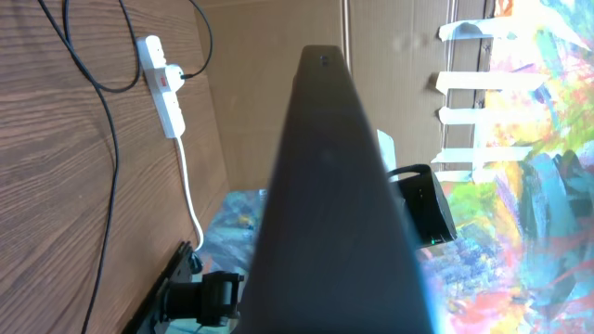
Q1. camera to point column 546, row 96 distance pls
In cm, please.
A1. 93.0cm.

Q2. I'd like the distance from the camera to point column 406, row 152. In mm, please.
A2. 1009mm.

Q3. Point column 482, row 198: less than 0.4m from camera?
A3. No.

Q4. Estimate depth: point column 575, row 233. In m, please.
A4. 1.086m.

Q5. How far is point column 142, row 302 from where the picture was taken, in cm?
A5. 52.1cm.

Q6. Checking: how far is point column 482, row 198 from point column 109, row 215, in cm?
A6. 111.9cm.

